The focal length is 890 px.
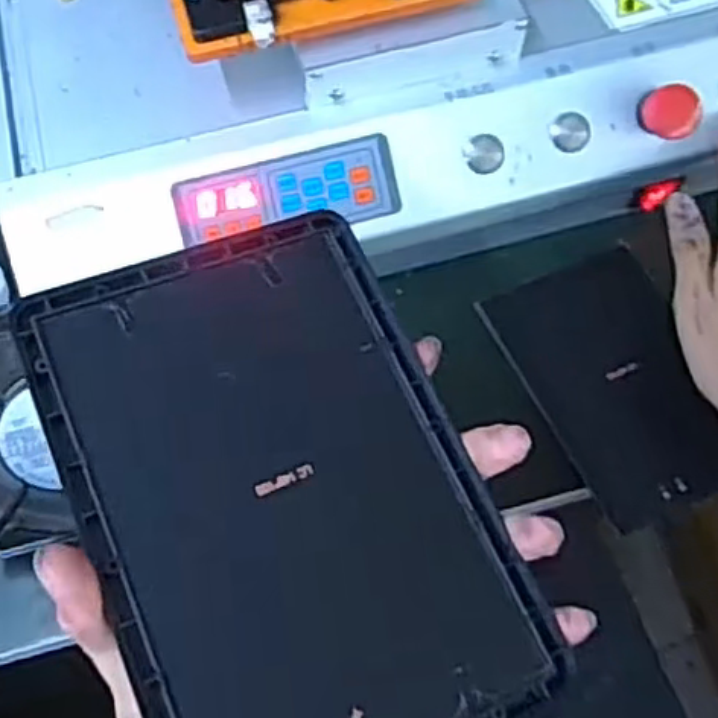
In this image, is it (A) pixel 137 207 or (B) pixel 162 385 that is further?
(A) pixel 137 207

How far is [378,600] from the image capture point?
0.895ft

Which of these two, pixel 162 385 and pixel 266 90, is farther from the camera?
pixel 266 90

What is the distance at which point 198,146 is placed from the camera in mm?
450

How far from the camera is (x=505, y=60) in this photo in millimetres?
474

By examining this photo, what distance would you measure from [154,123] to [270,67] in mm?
70

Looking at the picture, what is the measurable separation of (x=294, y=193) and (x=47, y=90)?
0.499 ft

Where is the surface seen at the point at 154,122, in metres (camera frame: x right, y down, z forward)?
(-0.111, -0.128, 0.459)

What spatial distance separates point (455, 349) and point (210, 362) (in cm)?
28.0

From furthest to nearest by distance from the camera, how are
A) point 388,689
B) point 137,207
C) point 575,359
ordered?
1. point 575,359
2. point 137,207
3. point 388,689

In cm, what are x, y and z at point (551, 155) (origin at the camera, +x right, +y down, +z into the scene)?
(10.3, -11.2, 48.7)

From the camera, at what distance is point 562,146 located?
487 millimetres

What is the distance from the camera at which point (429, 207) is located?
479 mm

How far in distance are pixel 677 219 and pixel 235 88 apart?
24.5cm

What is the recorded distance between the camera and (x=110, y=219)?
0.442 m

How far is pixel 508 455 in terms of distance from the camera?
0.916 feet

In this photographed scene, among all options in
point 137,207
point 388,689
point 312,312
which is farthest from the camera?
point 137,207

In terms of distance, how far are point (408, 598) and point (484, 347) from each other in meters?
0.276

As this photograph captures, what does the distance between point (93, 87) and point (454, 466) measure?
0.309 metres

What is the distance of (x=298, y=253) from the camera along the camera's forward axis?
0.300 metres

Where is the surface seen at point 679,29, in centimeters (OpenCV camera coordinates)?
(17.3, -18.1, 48.6)

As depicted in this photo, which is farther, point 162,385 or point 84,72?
point 84,72

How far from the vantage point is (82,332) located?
26.5 centimetres
